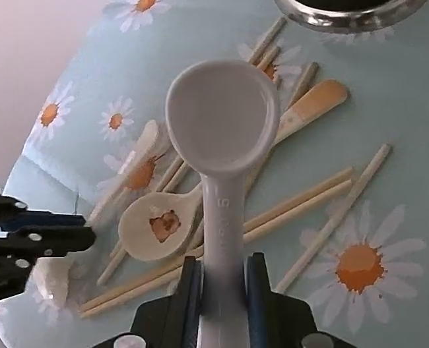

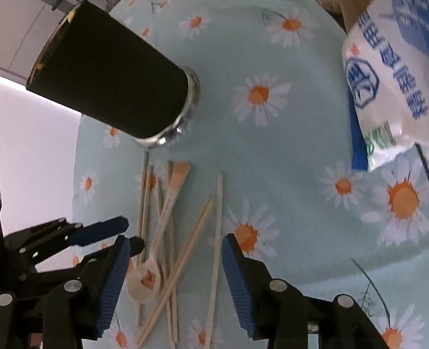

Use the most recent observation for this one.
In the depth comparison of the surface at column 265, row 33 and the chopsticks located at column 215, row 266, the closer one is the chopsticks located at column 215, row 266.
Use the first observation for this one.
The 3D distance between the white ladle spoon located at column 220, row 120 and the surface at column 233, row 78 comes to 1.4 centimetres.
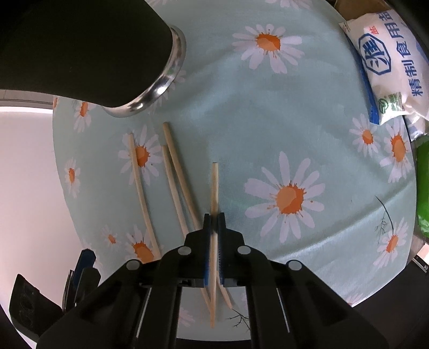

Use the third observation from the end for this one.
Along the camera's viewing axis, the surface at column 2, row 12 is 119.7 centimetres out.
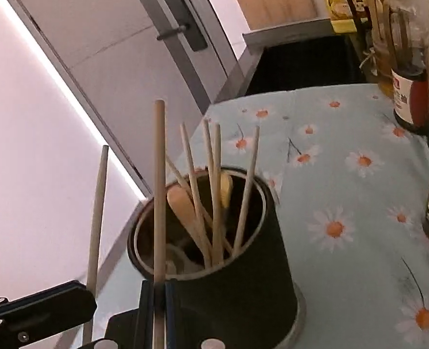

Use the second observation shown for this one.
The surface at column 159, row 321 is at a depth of 21.4 centimetres.
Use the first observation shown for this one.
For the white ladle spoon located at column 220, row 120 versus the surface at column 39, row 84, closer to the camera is the white ladle spoon located at column 220, row 120.
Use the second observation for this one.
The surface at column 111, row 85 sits 19.0 centimetres from the camera.
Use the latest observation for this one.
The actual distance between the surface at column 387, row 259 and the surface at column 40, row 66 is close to 169.6 centimetres.
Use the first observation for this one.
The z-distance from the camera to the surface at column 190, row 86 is 12.4 centimetres.
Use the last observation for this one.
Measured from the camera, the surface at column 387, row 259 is 28.1 centimetres away.
